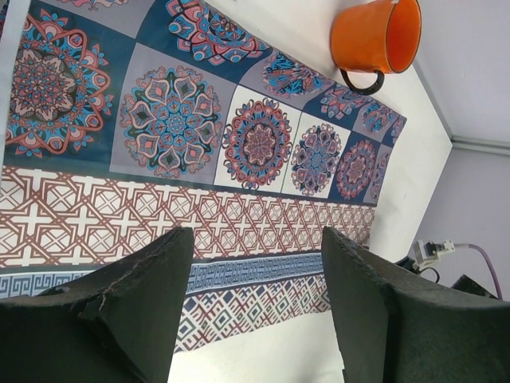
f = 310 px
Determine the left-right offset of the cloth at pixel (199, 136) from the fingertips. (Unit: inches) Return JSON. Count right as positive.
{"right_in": -2.4}
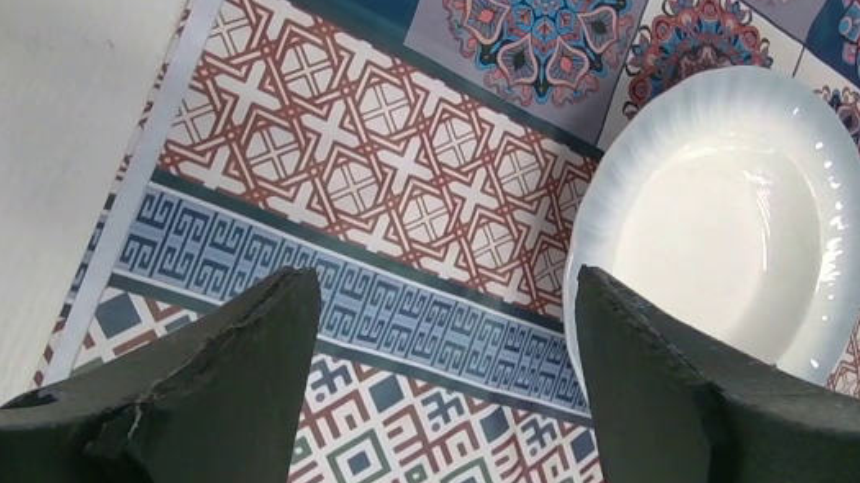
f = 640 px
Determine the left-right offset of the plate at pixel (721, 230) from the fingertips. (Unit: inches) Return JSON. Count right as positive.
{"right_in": 6.1}
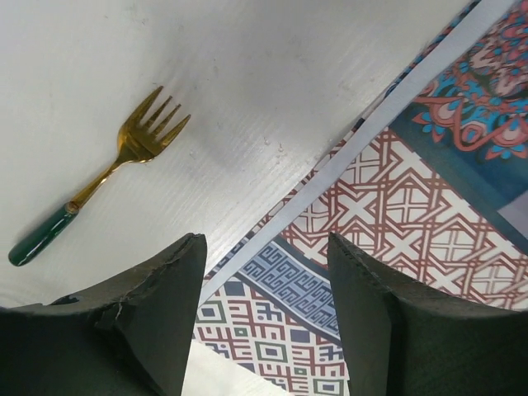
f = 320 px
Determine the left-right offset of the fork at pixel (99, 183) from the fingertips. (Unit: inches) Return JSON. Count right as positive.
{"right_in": -3.9}
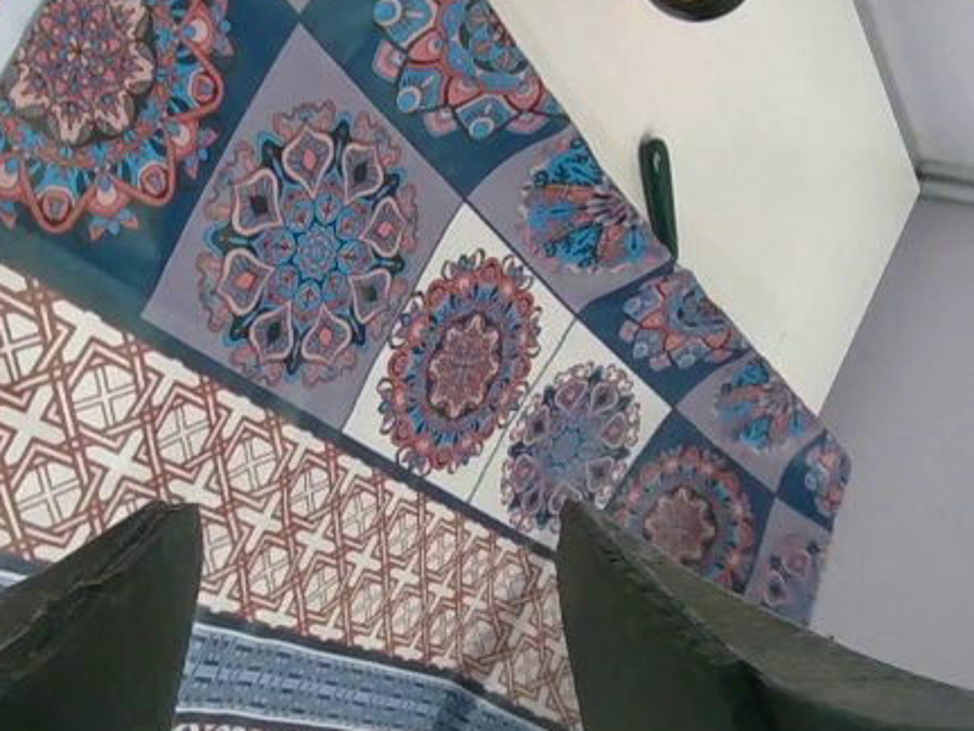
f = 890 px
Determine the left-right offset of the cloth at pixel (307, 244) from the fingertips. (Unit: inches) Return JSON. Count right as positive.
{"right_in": -1.1}
